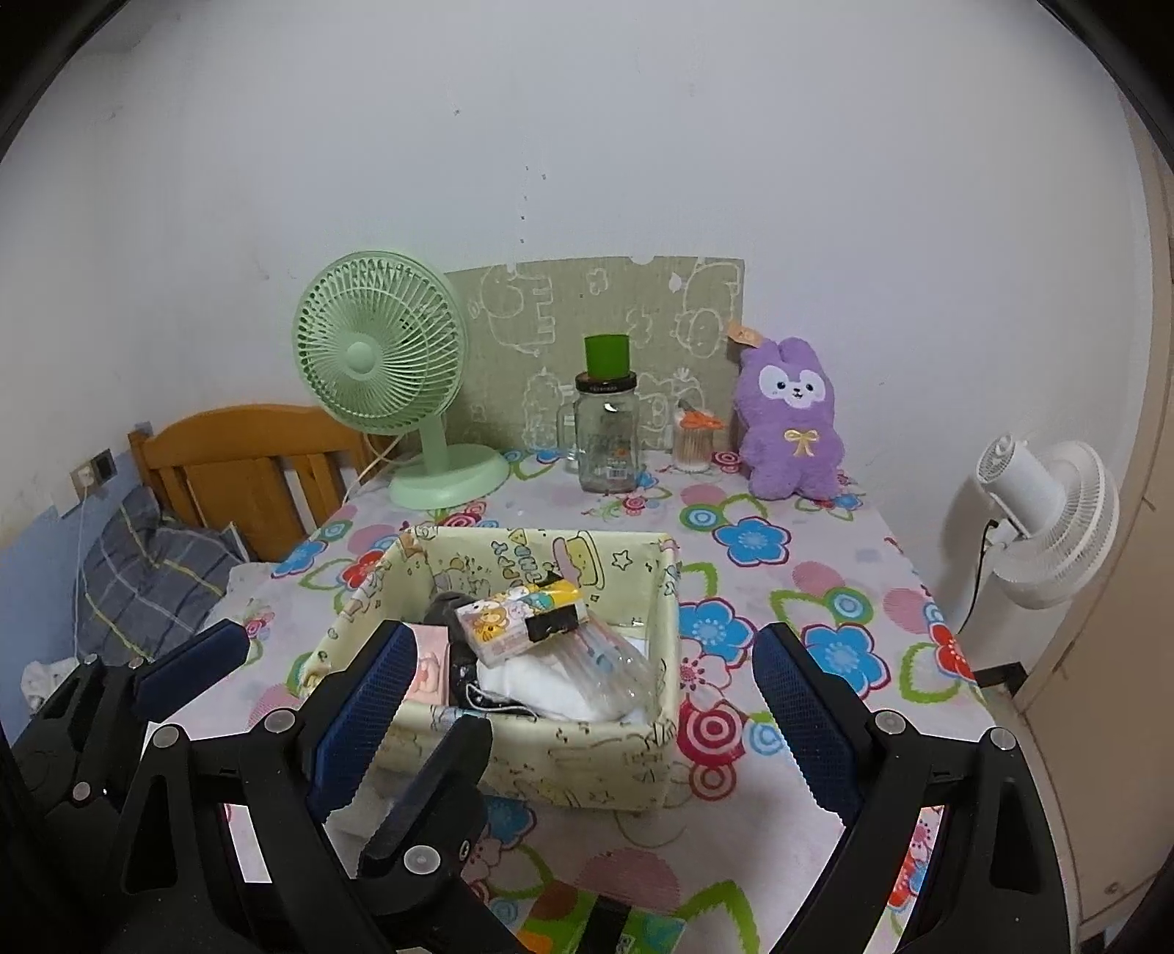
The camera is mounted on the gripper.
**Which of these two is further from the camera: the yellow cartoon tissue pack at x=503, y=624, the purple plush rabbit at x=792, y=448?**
It's the purple plush rabbit.

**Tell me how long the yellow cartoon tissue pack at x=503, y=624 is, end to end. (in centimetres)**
I'd guess 7.5 cm.

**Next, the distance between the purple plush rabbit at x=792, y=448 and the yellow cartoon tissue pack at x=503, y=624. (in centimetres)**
Estimated: 40.3 cm.

